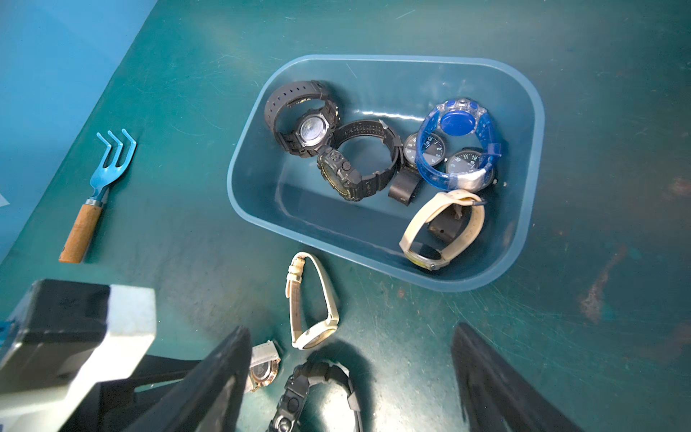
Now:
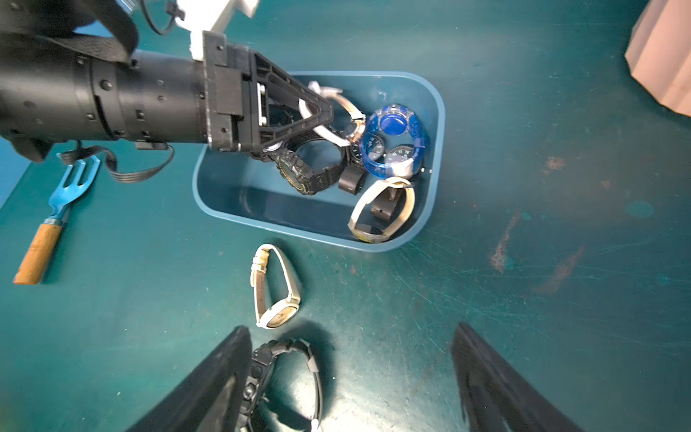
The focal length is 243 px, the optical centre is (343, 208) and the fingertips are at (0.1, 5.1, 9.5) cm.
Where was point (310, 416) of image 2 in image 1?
out of view
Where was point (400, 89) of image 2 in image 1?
[472, 80]
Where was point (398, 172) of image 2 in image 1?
[465, 185]
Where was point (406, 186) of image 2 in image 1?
[476, 203]
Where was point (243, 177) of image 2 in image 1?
[279, 172]
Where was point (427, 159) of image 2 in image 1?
[502, 170]
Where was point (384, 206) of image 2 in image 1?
[447, 225]
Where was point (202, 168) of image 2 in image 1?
[237, 163]
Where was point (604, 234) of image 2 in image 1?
out of view
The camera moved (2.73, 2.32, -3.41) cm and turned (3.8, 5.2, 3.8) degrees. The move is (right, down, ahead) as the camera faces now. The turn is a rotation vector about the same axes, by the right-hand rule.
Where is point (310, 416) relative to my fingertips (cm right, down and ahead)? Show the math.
In image 1: out of view, so can't triangulate
Estimated depth ~ 22.0 cm
Right of the camera ~ -3.1 cm
Down from the camera ~ 17.7 cm
From the fingertips = (right, down, depth) - fingertips = (-3.1, 17.7, 22.0) - (0.1, 5.1, 9.5) = (-3.2, 12.6, 12.5) cm
Between the fingers? no
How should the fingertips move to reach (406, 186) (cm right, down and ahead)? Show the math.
In image 1: (476, 203)
Lens distortion: small
Without the rotation = (476, 203) rotated by (-3.8, -5.2, -3.8) degrees = (449, 211)
Parallax in x = 449 - 406 = 43 px
Pixels from centre = 449 - 343 = 106 px
Depth = (focal length * move right - pixels from centre * move ahead) / parallax = (243 * 2.73 - 106 * (-3.41)) / 43 = (663.39 - (-361.46)) / 43 = 1024.85 / 43 = 23.8 cm
Right of the camera ~ 6.1 cm
Down from the camera ~ -2.0 cm
From the fingertips = (right, down, depth) - fingertips = (6.1, -2.0, 23.8) - (0.1, 5.1, 9.5) = (6.0, -7.1, 14.3) cm
Between the fingers? no
